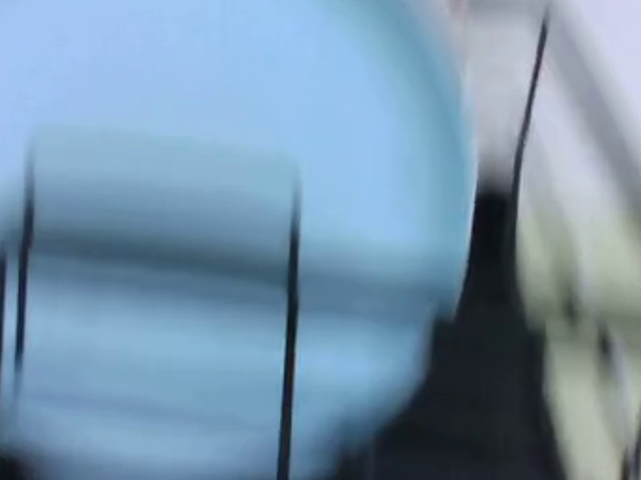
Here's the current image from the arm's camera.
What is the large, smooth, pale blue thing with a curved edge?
It looks like a light blue plate or similar round dish, though it is very blurry.
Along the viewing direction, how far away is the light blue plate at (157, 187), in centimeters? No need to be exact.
34 cm
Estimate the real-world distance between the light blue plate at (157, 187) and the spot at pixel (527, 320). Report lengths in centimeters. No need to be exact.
18 cm
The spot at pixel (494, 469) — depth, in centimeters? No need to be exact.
37 cm
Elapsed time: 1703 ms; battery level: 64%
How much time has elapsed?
The elapsed time is 1703 ms.
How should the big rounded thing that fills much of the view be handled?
Hold it firmly by its edge and set it down gently so it doesn't slip or knock into anything.
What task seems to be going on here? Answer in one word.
Unclear
